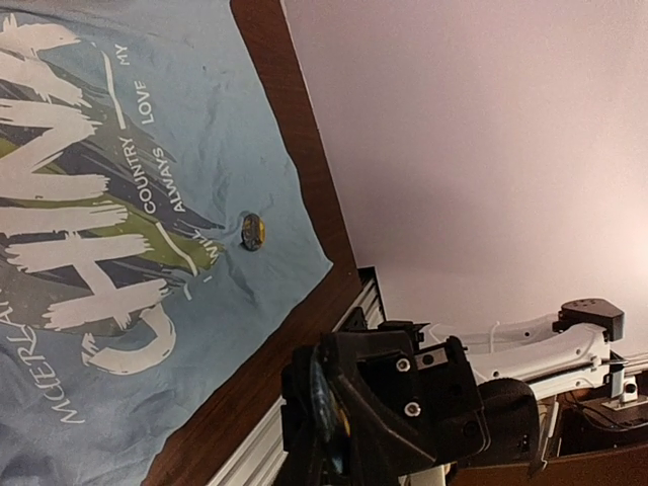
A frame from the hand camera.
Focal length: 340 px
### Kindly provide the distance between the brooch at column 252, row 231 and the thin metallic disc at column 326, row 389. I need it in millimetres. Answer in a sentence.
That's roughly 314 mm.

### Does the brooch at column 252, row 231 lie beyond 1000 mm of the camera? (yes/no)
No

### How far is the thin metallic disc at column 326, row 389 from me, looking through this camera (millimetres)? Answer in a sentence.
It's 93 mm away.

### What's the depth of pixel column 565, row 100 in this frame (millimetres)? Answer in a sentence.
The depth is 478 mm.

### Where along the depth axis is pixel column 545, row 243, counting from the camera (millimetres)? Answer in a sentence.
Its depth is about 572 mm.

